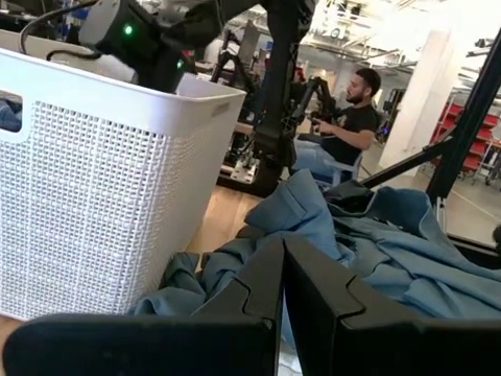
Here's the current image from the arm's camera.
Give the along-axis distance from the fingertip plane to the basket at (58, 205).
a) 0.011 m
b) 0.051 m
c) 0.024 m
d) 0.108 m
d
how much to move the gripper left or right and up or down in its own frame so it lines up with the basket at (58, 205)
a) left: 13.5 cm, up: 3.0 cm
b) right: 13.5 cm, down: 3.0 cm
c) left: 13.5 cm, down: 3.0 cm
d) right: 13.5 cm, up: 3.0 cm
c
